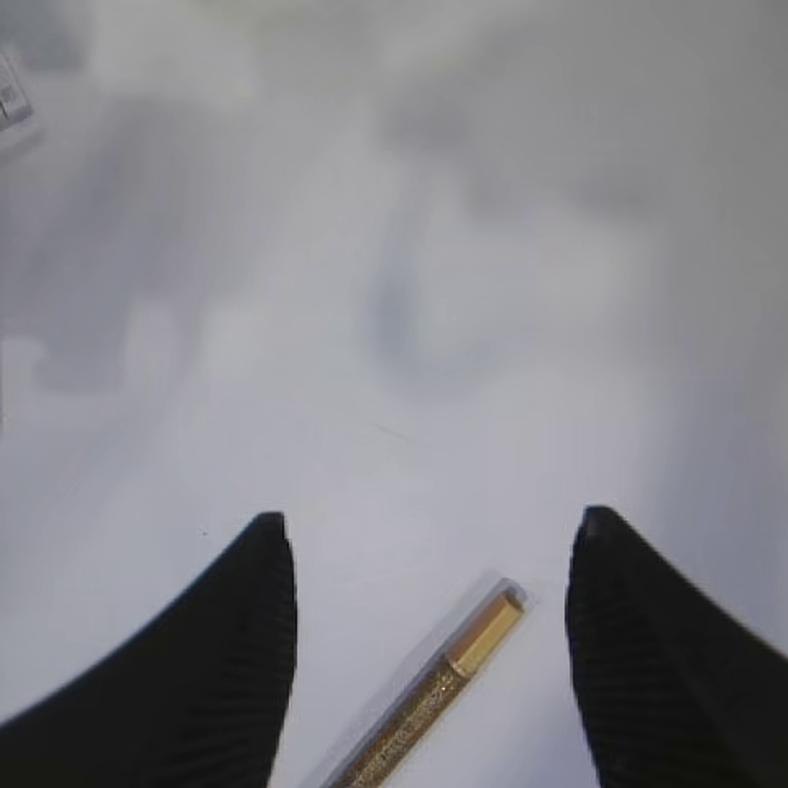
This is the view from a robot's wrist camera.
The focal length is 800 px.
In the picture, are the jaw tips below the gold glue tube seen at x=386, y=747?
no
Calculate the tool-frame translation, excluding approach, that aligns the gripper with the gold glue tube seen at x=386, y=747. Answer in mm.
left: 14mm; down: 187mm
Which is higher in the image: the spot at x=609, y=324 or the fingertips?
the spot at x=609, y=324
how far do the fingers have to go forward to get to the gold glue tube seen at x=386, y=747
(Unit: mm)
120mm
